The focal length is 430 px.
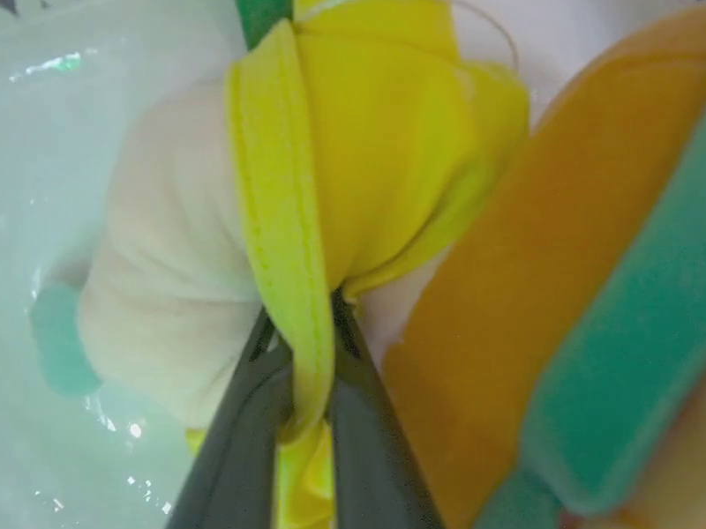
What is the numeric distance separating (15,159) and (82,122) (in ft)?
0.066

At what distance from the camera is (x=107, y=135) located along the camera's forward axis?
10.6 cm

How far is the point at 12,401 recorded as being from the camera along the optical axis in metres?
0.120

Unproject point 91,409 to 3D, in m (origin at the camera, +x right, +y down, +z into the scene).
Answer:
(-0.084, 0.047, 0.130)

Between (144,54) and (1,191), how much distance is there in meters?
0.052

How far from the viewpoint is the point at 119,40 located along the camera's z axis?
0.323 ft

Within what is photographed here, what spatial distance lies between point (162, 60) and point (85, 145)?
0.030 m

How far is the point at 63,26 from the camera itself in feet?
0.307

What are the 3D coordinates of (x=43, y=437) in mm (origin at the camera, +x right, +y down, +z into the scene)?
(-99, 56, 126)

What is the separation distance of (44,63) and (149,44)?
0.026m

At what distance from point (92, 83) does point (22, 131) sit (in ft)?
0.072

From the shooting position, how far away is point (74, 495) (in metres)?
0.135

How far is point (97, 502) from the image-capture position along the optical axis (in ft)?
0.451

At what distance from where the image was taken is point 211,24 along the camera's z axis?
4.05 inches

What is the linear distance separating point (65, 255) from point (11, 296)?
20 mm

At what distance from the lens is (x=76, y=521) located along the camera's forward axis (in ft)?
0.446

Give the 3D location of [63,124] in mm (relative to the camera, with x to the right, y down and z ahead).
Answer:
(-73, -36, 102)

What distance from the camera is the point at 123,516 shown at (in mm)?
140
